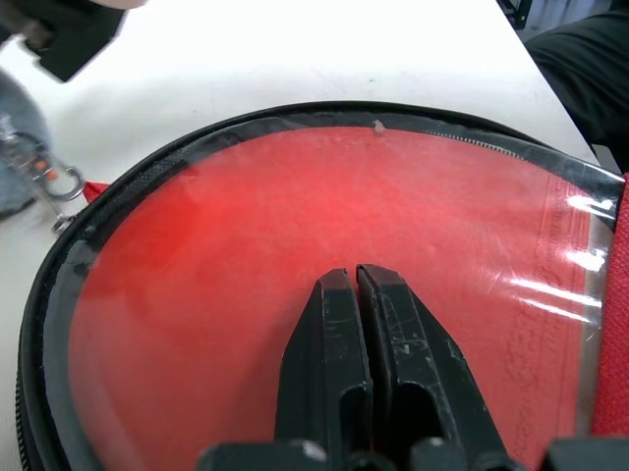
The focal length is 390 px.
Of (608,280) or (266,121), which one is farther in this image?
(266,121)

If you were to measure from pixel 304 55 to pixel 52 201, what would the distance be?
0.168 meters

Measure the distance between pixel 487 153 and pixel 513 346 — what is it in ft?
0.252

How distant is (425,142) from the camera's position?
15.2 centimetres

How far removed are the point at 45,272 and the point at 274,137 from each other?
0.090m

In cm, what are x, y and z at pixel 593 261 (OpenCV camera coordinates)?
(8.3, 0.7, 11.5)

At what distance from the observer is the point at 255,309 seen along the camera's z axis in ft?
0.355

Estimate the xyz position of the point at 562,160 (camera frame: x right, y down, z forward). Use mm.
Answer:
(90, -28, 140)

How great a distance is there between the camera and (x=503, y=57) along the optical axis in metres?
0.227

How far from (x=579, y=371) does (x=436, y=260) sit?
45mm

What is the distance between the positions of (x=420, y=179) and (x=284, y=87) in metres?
0.117

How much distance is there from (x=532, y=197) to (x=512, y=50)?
14.7 centimetres

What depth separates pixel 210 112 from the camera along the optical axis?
0.679 ft

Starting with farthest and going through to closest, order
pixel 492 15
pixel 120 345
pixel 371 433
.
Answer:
pixel 492 15 → pixel 120 345 → pixel 371 433

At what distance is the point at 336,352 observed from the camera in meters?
0.065

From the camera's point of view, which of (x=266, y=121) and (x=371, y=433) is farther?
(x=266, y=121)

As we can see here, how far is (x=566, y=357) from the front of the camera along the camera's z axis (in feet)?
0.324

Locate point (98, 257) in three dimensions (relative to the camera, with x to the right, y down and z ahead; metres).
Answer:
(-0.065, 0.006, 0.117)

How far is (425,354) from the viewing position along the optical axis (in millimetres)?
65

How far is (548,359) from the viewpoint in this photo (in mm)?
98

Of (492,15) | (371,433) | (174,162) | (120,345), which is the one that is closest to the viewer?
(371,433)

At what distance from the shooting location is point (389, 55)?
0.237 metres

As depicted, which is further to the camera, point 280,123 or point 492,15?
point 492,15
